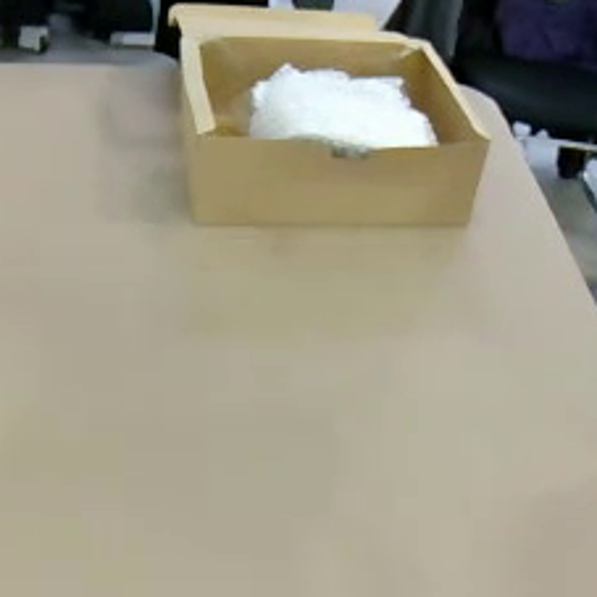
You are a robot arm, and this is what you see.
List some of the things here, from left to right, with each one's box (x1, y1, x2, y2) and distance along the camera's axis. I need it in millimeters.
- open cardboard box: [171, 5, 489, 226]; 749 mm
- white plastic bag: [250, 66, 437, 153]; 824 mm

